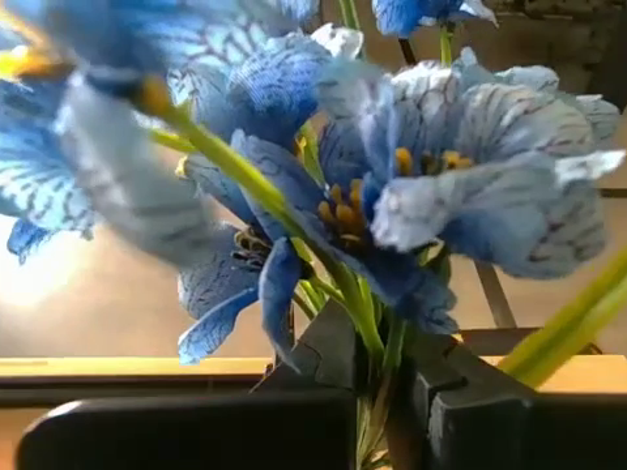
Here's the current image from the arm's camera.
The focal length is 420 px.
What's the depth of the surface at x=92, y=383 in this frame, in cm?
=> 35.9 centimetres
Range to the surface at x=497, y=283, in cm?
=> 153.8 centimetres
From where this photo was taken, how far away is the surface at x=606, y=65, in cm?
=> 241.9 centimetres
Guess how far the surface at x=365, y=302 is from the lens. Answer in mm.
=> 87 millimetres
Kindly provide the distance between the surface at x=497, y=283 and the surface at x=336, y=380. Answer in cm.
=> 163.2 centimetres
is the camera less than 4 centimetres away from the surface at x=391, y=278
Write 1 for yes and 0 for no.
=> 0
